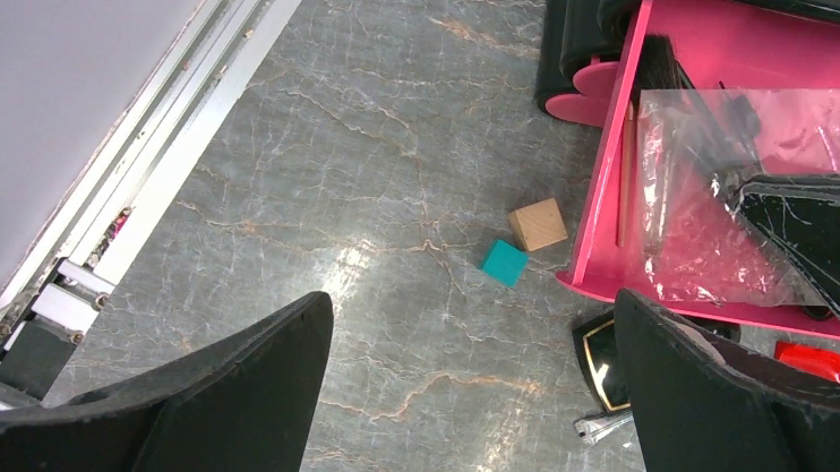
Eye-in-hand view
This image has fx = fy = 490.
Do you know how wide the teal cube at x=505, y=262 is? 2.7 cm
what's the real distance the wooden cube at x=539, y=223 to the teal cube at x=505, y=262 3.5 cm
